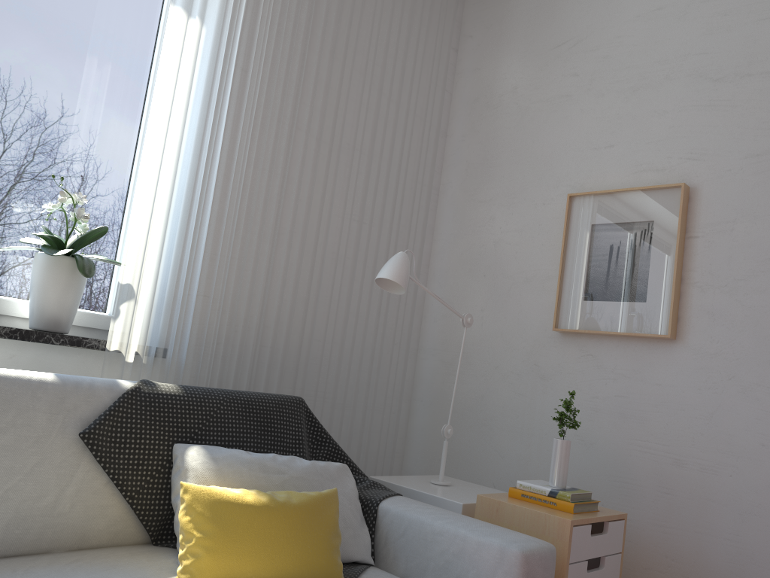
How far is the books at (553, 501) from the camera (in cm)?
196.6
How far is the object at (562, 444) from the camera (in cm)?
197.0
